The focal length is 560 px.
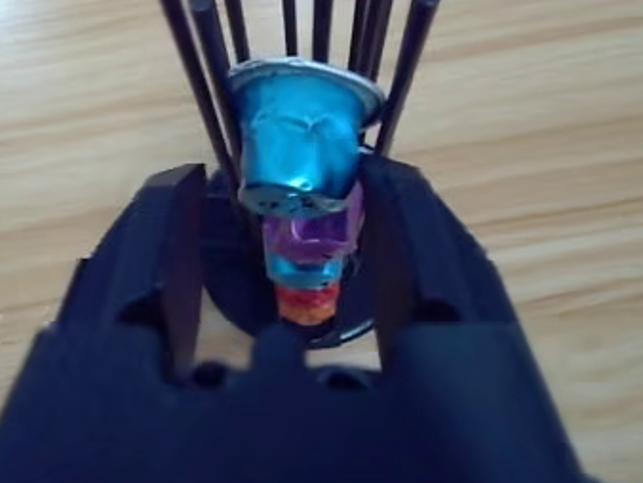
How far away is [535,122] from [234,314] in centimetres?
18.4

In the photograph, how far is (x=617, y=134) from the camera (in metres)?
0.300

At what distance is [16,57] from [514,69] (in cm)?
28.0

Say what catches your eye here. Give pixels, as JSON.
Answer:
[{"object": "blue capsule", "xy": [303, 137]}]

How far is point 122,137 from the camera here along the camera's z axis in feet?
0.961

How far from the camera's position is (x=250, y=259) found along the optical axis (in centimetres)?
26.3

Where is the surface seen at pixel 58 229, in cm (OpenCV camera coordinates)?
(-13.4, -0.6, 27.8)

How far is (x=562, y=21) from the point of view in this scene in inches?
12.53

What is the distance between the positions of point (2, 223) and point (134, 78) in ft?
0.340

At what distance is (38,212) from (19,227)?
12 millimetres

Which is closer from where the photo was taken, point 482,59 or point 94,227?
point 94,227

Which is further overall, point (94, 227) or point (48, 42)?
point (48, 42)

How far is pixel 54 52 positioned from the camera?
0.306m

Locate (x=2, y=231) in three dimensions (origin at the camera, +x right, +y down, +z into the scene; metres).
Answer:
(-0.162, -0.005, 0.276)

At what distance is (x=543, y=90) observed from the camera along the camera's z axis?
1.005 ft

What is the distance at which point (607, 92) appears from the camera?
30.7 centimetres

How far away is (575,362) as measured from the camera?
269 mm
